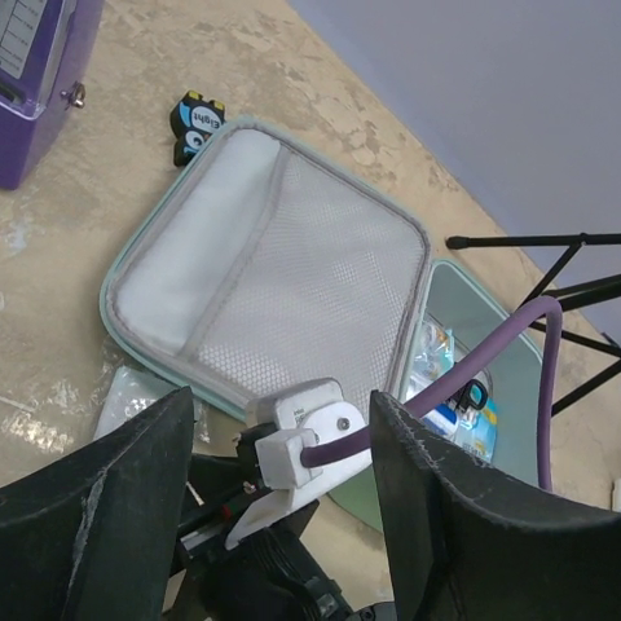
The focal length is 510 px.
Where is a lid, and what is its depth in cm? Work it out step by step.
Position in the image: (276, 259)
Edges: (153, 211), (402, 367)
Apparent size = sqrt((402 - 153)^2 + (367 - 211)^2) = 294 px
True size: about 22.4 cm
Distance from the camera = focal length * true size / apparent size = 510 * 22.4 / 294 = 38.9 cm
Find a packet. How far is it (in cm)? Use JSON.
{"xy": [133, 395], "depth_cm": 34.9}
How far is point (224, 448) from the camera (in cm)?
38.1
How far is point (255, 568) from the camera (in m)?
0.231
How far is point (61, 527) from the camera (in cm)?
6.6
